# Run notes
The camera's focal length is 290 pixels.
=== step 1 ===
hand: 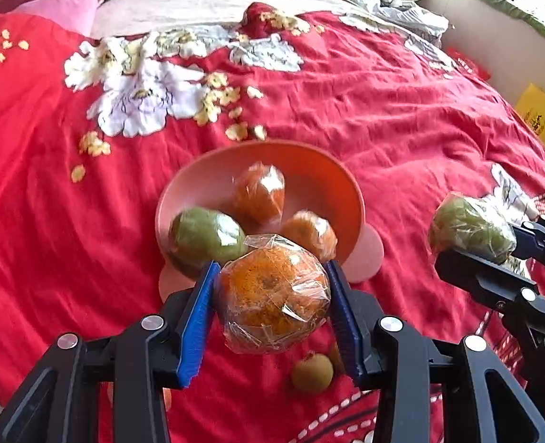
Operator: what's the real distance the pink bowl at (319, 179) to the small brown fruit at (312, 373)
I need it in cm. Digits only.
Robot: 14.9
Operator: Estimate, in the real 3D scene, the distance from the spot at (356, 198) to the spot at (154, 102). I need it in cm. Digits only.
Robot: 23.6
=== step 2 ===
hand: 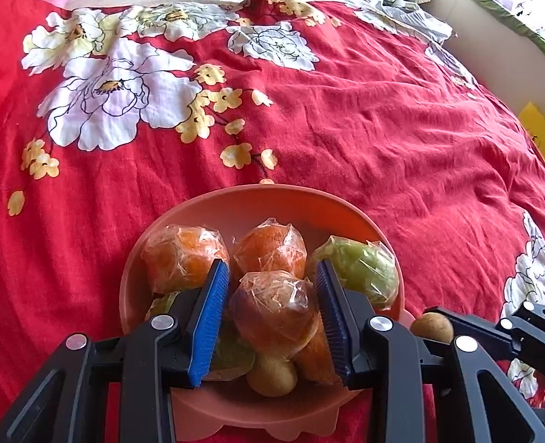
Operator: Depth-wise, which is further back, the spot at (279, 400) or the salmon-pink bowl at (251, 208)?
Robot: salmon-pink bowl at (251, 208)
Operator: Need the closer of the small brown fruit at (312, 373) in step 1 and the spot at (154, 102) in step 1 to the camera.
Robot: small brown fruit at (312, 373) in step 1
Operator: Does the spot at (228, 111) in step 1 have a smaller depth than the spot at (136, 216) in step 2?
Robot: no
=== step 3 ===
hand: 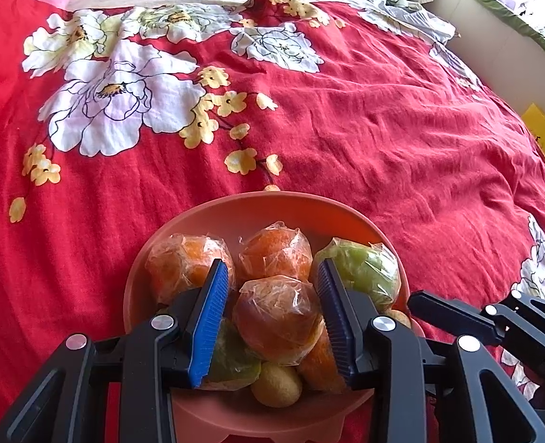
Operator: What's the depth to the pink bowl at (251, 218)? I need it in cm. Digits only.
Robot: 16.7
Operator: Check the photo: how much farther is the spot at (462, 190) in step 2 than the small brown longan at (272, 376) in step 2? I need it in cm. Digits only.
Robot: 11.5
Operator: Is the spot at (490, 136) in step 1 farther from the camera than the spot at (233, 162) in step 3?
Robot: yes
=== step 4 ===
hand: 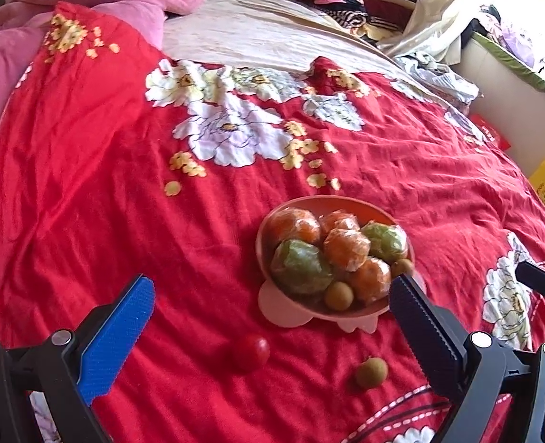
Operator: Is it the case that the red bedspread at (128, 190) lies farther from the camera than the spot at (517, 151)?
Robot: no
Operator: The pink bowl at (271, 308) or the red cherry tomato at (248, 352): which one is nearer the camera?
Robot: red cherry tomato
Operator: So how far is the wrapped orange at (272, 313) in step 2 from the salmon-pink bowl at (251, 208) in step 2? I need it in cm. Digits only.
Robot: 7.6
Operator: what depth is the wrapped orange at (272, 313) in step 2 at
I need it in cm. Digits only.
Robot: 10.8
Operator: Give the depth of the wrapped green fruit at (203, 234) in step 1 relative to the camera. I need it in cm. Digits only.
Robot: 18.3
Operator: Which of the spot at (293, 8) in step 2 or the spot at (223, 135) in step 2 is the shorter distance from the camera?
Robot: spot at (223, 135) in step 2
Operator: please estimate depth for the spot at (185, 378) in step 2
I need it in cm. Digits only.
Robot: 6.5
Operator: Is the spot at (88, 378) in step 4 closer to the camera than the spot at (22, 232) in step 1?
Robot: yes
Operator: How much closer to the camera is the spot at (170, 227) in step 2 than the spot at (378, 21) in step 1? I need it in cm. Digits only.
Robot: 34.9
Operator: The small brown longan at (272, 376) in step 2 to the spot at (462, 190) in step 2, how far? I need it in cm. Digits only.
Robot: 24.1
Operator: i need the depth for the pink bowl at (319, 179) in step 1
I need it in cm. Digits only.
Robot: 23.7
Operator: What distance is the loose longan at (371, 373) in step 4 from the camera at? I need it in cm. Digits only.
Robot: 19.6
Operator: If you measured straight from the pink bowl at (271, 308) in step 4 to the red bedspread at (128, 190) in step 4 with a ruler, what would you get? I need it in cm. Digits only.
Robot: 18.0
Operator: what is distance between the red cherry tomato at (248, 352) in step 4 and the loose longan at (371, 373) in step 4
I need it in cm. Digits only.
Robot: 9.7
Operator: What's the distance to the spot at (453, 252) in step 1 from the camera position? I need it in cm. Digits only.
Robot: 11.5
